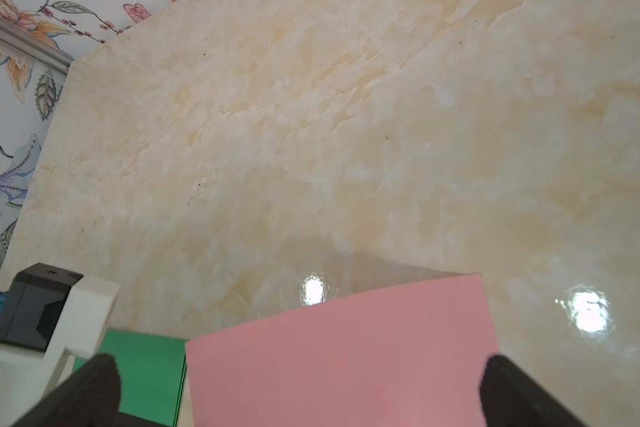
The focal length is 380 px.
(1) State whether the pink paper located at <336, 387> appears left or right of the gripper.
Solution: right
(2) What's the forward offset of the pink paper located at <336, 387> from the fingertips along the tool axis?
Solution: about 7.0cm
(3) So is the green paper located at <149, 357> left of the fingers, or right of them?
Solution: left
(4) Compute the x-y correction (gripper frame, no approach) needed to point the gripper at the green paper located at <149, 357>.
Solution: 15.6cm left, then 24.5cm down
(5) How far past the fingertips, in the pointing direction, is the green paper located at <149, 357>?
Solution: about 19.9cm
